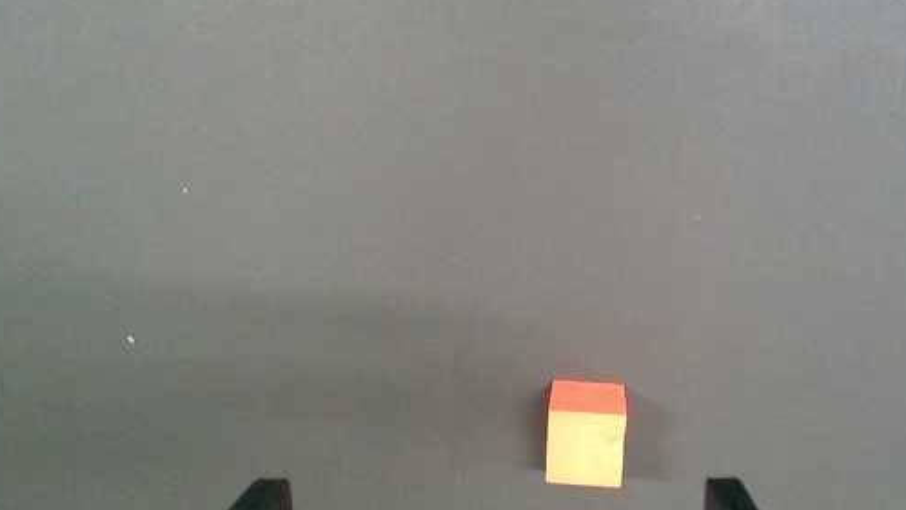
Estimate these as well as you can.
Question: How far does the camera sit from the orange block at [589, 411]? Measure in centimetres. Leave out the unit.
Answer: 56.7

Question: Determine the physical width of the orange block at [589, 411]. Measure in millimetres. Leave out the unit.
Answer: 60

